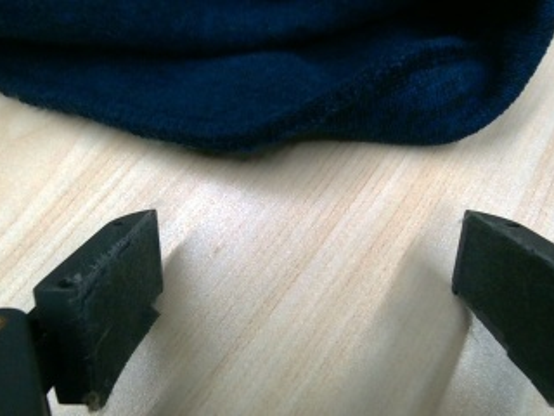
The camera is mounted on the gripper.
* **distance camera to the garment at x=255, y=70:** 4.8 inches
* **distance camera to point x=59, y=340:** 2.4 inches
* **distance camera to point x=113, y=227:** 3.1 inches
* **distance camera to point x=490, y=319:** 3.2 inches
